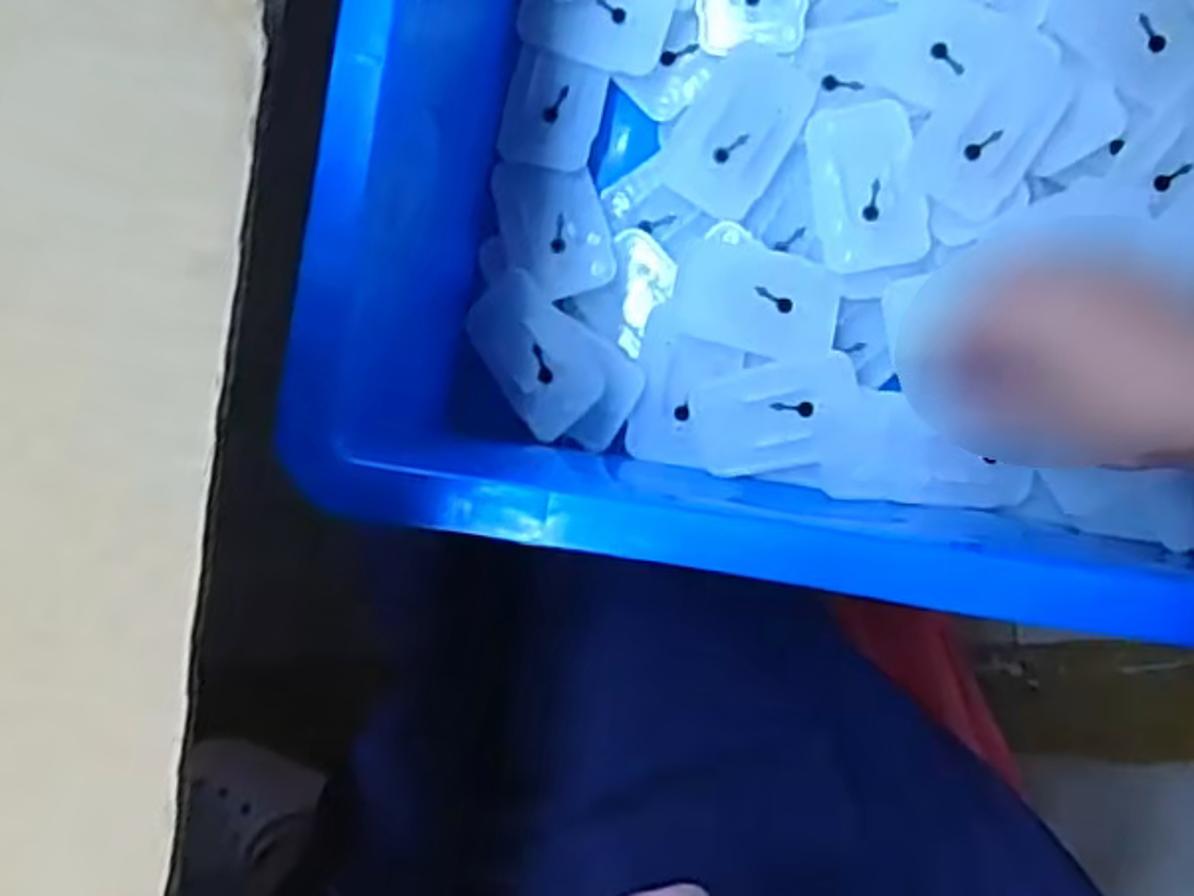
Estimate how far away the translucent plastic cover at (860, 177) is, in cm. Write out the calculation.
Edge pixels: (854, 104), (881, 269)
Real size ~ 7.1 cm
Size in the image = sqrt((881 - 854)**2 + (269 - 104)**2) = 167 px
Focal length ~ 1110 px
Depth = focal length * real size / size in the image = 1110 * 7.1 / 167 = 47.2 cm
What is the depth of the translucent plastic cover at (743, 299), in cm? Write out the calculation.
Edge pixels: (676, 277), (837, 321)
Real size ~ 7.1 cm
Size in the image = sqrt((837 - 676)**2 + (321 - 277)**2) = 167 px
Depth = focal length * real size / size in the image = 1110 * 7.1 / 167 = 47.2 cm
